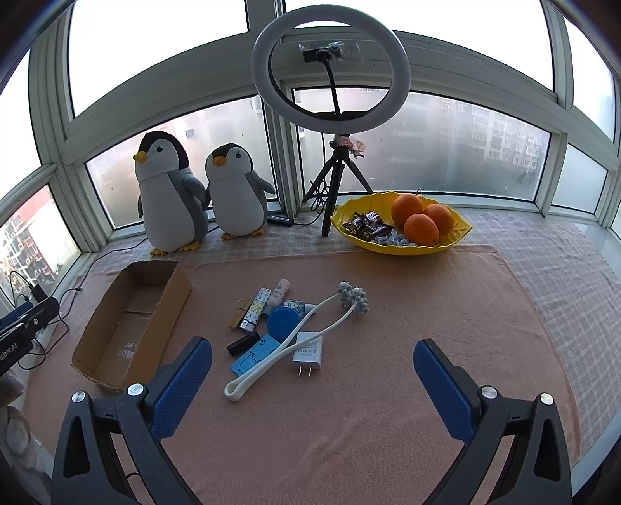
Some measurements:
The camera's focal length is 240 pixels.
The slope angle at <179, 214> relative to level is 79 deg.
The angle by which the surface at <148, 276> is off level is 81 deg.
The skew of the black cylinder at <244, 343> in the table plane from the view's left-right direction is 38 deg.
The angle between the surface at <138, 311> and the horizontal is 5 deg.
